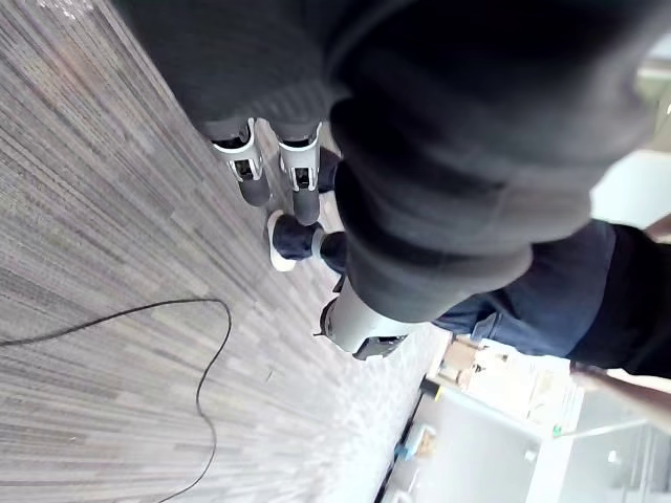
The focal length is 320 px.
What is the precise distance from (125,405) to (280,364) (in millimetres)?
615

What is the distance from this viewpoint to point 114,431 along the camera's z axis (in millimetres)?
761

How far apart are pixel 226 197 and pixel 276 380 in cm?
82.6

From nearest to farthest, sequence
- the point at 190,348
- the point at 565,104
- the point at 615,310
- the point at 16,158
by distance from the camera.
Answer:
the point at 565,104 < the point at 16,158 < the point at 615,310 < the point at 190,348

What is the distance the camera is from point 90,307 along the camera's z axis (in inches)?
25.10

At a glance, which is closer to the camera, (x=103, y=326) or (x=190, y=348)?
(x=103, y=326)

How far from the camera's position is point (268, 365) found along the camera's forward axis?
1246 mm

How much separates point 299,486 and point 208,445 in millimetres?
1215

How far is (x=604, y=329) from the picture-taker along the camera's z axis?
0.624 m

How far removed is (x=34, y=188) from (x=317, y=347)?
1243 millimetres

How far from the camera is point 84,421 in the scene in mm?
692

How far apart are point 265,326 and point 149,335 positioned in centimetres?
43.2

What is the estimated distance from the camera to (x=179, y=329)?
82.7cm

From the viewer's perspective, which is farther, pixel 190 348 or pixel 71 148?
pixel 190 348

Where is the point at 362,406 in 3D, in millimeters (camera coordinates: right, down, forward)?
(149, 1249, 2744)

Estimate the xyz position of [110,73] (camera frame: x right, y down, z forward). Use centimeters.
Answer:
(-40.7, -32.5, 55.2)

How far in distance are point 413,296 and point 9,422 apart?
2.790ft

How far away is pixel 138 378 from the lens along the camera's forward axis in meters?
0.774

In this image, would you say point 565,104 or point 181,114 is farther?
point 181,114

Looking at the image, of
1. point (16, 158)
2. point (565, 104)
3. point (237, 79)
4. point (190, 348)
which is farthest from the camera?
point (190, 348)

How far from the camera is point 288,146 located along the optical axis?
0.435 ft

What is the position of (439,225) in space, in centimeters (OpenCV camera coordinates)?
(1.8, -0.7, 6.1)

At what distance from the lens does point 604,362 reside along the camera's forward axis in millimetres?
644
